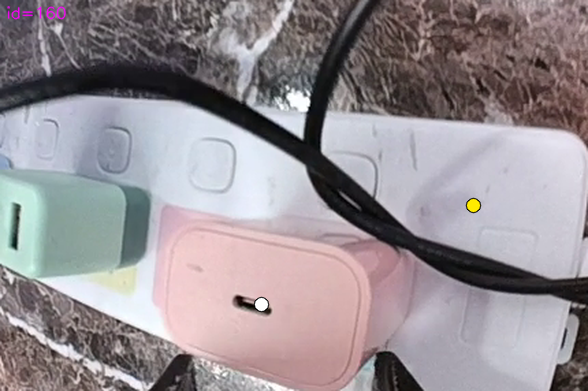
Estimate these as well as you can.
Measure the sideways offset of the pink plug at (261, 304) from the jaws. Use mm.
Left: 4 mm
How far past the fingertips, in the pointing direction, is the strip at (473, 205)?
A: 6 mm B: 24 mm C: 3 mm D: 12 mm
B: 24 mm
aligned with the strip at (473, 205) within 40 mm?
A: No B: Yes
A: No
